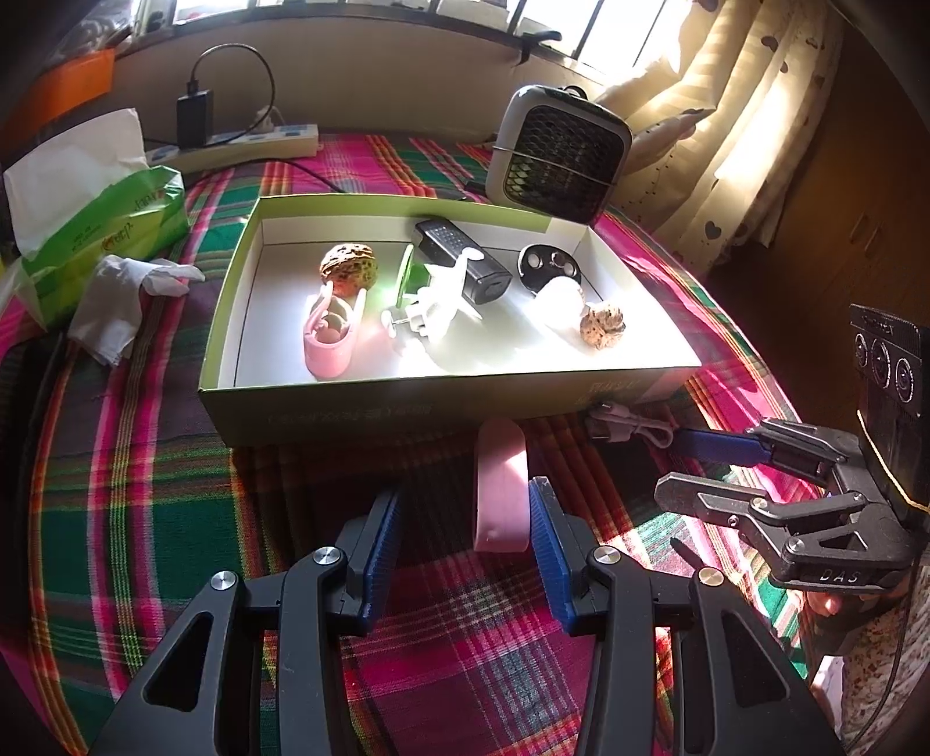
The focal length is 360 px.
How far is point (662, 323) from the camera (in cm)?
20.0
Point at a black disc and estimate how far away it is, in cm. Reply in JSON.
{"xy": [546, 265], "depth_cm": 22.0}
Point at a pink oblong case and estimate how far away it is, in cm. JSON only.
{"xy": [502, 483], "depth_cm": 11.6}
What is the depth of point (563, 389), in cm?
14.6
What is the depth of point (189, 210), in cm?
20.0
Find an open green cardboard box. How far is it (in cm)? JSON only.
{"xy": [371, 400], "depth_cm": 11.5}
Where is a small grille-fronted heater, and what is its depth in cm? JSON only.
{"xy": [558, 153], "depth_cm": 24.9}
